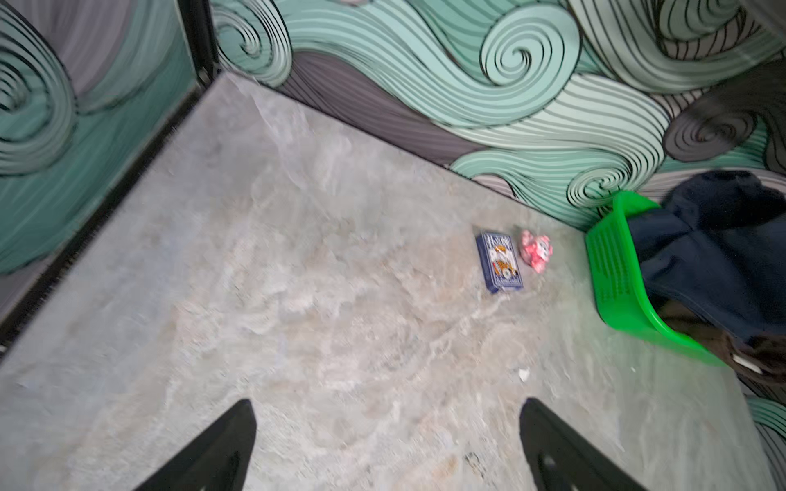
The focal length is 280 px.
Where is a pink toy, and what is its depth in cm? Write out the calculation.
Position in the image: (536, 246)
Endpoints: (530, 265), (539, 236)
Apparent size = √((539 − 530)² + (265 − 236)²) = 30 px
Actual size ≈ 4.8 cm
Distance from the camera = focal length × actual size ÷ apparent size = 280 × 4.8 ÷ 30 = 44.8 cm
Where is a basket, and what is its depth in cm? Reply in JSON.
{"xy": [626, 311], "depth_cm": 45.6}
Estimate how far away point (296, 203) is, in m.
0.387
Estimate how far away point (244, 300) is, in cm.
31.8
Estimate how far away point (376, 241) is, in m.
0.407
